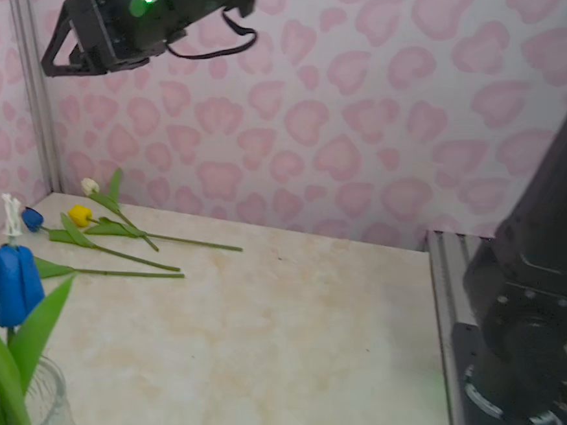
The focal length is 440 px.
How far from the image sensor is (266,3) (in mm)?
696

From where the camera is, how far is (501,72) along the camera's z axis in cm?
69.6

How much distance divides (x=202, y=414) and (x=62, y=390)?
0.26 m

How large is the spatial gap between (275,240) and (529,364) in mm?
384

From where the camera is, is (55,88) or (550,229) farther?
(55,88)

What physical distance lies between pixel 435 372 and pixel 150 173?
0.57m

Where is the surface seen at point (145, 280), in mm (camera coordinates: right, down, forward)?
(-204, 95, 617)

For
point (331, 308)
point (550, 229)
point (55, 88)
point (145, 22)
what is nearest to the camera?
point (145, 22)

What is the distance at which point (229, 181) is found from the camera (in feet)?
2.72

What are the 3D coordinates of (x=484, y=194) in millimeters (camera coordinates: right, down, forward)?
(277, -24, 768)

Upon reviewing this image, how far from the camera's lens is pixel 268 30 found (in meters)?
0.71

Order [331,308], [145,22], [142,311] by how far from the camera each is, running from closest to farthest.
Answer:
[145,22] → [142,311] → [331,308]

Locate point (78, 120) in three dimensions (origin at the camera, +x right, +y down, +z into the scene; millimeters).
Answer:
(-417, -181, 822)

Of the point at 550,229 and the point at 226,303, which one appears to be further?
the point at 226,303

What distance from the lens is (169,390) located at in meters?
0.46

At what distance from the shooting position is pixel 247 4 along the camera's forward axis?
0.36 m

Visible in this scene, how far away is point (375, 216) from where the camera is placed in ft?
2.67

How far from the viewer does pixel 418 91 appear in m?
0.72

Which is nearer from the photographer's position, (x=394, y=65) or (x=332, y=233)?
(x=394, y=65)

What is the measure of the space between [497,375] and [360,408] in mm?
120

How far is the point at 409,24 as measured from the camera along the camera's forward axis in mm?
685

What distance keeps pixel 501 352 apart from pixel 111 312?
417mm

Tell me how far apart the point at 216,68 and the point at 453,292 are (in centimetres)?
46.9
